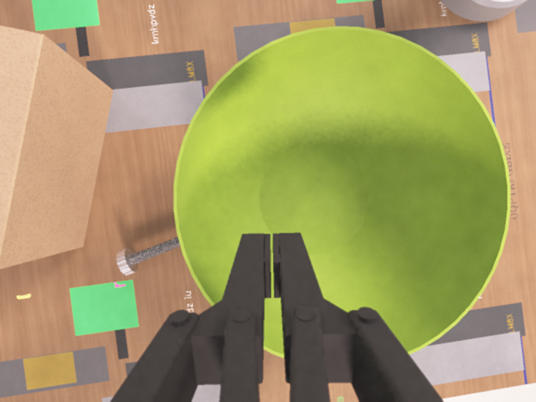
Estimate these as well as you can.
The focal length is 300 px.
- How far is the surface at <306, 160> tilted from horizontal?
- 0 deg
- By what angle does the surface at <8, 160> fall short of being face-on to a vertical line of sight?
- 0 deg
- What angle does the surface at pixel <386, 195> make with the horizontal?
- 37 deg
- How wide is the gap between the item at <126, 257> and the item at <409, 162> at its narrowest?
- 30 mm
